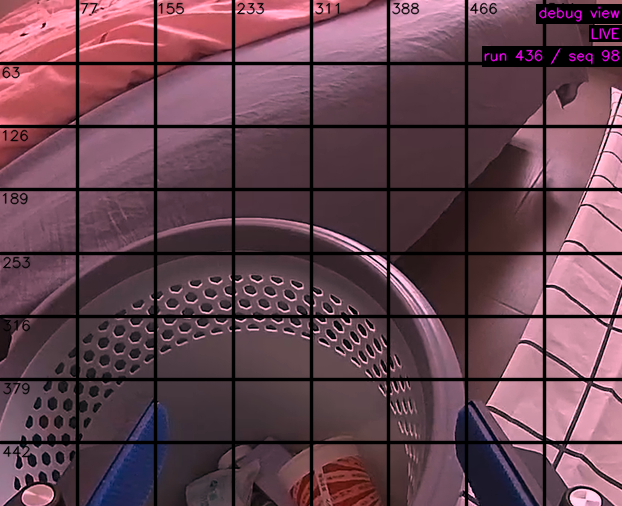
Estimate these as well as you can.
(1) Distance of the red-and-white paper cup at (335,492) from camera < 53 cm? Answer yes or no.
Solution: Yes
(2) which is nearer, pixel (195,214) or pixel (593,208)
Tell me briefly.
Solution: Should be pixel (593,208).
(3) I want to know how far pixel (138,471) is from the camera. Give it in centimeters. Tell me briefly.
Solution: 9.1 cm or so.
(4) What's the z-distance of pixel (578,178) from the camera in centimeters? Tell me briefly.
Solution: Approximately 104.0 cm.
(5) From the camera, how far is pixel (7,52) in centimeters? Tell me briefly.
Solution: 82.5 cm.
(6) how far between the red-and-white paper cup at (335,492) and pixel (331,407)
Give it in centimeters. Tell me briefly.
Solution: 6.6 cm or so.
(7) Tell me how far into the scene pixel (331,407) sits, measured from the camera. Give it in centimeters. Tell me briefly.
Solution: 33.8 cm.
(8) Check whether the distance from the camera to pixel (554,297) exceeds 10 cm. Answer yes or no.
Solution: Yes
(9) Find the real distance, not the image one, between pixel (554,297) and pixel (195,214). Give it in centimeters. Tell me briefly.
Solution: 27.0 cm or so.
